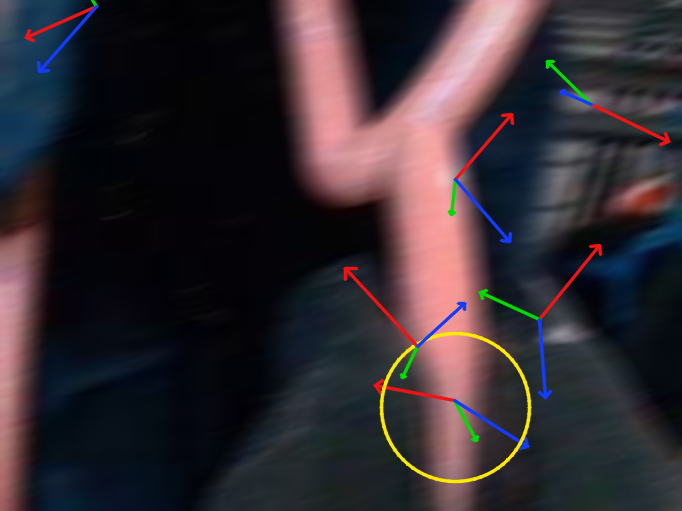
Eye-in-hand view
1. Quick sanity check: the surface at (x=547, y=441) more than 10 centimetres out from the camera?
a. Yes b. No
b.
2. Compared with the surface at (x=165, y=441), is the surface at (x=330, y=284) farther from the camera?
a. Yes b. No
b.
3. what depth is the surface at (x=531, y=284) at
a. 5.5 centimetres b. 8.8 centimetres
b.
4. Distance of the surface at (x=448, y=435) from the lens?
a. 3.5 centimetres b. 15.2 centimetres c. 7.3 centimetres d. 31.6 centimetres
c.
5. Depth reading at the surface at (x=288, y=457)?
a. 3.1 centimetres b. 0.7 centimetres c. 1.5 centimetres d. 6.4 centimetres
d.
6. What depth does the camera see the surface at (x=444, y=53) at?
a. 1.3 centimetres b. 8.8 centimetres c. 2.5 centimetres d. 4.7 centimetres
b.
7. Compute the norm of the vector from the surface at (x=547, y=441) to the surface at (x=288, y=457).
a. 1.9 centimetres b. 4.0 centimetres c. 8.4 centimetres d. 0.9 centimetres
a.
